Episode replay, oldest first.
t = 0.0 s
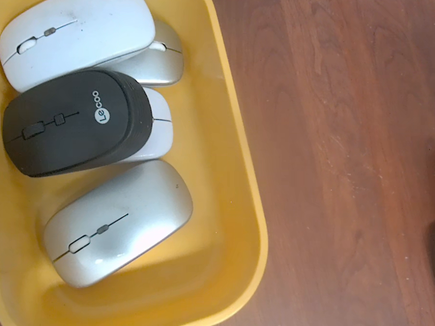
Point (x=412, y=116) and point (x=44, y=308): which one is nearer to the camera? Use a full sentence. Of point (x=412, y=116) and point (x=44, y=308), the shallower in depth is point (x=44, y=308).
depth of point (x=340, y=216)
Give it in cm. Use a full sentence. The distance between the lens and point (x=340, y=216) is 30.6cm.
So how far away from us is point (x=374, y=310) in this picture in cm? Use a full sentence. The z-distance from the camera to point (x=374, y=310) is 29.2cm.
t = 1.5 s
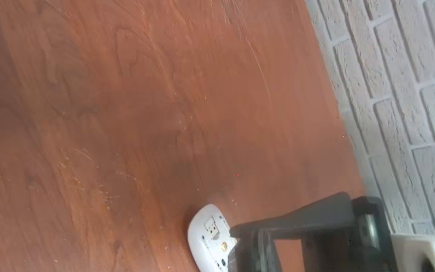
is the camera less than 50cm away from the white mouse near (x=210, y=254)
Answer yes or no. yes
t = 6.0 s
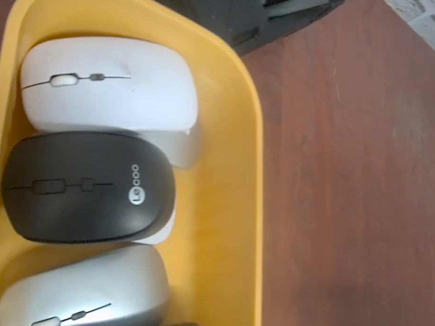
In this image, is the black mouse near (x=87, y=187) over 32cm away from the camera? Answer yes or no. no
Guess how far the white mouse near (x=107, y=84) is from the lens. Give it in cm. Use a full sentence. The distance from the camera to the white mouse near (x=107, y=84) is 17.9cm.
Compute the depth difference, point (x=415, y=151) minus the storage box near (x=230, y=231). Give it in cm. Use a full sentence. Point (x=415, y=151) is more remote from the camera than the storage box near (x=230, y=231) by 33.6cm.
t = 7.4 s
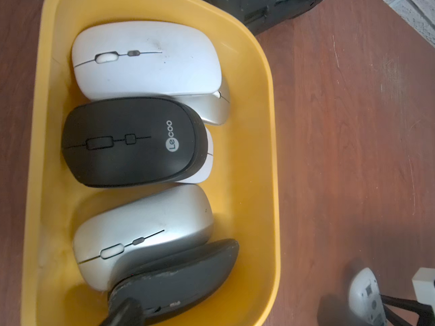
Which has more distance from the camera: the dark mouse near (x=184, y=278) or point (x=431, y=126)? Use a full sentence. For point (x=431, y=126) versus the dark mouse near (x=184, y=278), the deeper object is point (x=431, y=126).
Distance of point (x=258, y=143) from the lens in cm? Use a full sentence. In this image, the depth of point (x=258, y=143) is roughly 21.0cm.
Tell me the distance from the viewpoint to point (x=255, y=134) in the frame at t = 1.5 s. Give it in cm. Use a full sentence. The estimated depth of point (x=255, y=134) in the frame at t = 1.5 s from the camera is 45.3cm.
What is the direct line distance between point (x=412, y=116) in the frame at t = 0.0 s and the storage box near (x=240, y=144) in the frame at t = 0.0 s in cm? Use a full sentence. Measured point to point, point (x=412, y=116) in the frame at t = 0.0 s and the storage box near (x=240, y=144) in the frame at t = 0.0 s are 23.4cm apart.
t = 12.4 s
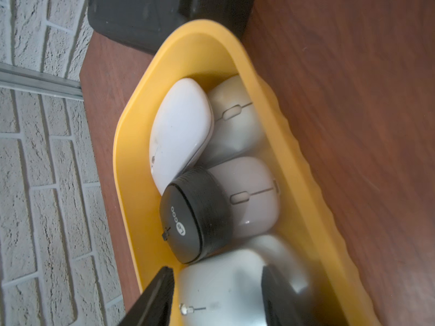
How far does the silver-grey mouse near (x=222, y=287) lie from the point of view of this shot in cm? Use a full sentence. The camera is separated from the silver-grey mouse near (x=222, y=287) by 11.4cm.
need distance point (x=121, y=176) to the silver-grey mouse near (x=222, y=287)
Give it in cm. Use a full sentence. As the crow flies, point (x=121, y=176) to the silver-grey mouse near (x=222, y=287) is 13.6cm.
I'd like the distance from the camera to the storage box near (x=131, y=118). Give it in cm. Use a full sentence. The estimated depth of the storage box near (x=131, y=118) from the camera is 16.4cm.
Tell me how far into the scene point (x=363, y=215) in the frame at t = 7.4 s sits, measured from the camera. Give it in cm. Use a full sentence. The distance between the camera and point (x=363, y=215) in the frame at t = 7.4 s comes out to 35.3cm.
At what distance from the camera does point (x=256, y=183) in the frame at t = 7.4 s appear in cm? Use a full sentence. Point (x=256, y=183) in the frame at t = 7.4 s appears at a camera distance of 20.8cm.
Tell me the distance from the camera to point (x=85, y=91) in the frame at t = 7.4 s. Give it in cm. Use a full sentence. From where the picture was taken, point (x=85, y=91) in the frame at t = 7.4 s is about 16.6cm away.
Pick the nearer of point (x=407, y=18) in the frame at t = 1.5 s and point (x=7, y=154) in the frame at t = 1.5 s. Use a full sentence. Of the two, point (x=407, y=18) in the frame at t = 1.5 s and point (x=7, y=154) in the frame at t = 1.5 s, the one nearest the camera is point (x=7, y=154) in the frame at t = 1.5 s.
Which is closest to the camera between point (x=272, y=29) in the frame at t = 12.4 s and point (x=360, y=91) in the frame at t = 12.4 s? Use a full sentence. Between point (x=272, y=29) in the frame at t = 12.4 s and point (x=360, y=91) in the frame at t = 12.4 s, the one closer to the camera is point (x=360, y=91) in the frame at t = 12.4 s.
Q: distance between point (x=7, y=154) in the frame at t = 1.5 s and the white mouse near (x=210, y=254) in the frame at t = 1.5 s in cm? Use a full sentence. Point (x=7, y=154) in the frame at t = 1.5 s and the white mouse near (x=210, y=254) in the frame at t = 1.5 s are 20.7cm apart.
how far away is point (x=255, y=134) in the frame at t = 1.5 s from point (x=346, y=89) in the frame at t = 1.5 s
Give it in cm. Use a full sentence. The 3D distance between point (x=346, y=89) in the frame at t = 1.5 s and point (x=255, y=134) in the frame at t = 1.5 s comes to 35.0cm.
